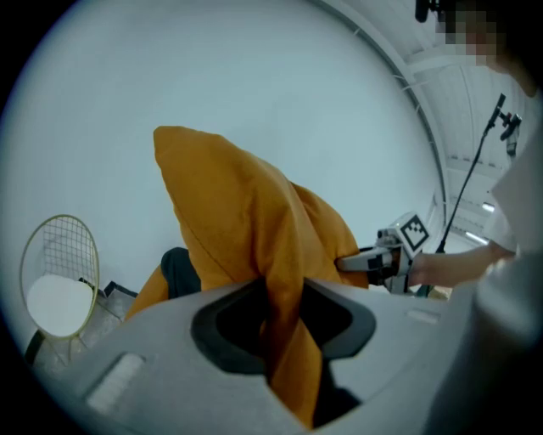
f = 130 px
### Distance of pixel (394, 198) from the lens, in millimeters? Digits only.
1064

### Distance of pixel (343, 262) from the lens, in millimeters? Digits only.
200

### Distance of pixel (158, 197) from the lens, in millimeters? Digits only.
508

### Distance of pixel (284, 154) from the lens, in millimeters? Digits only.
638

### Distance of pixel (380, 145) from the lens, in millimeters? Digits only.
829

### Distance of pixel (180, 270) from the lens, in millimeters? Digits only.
569

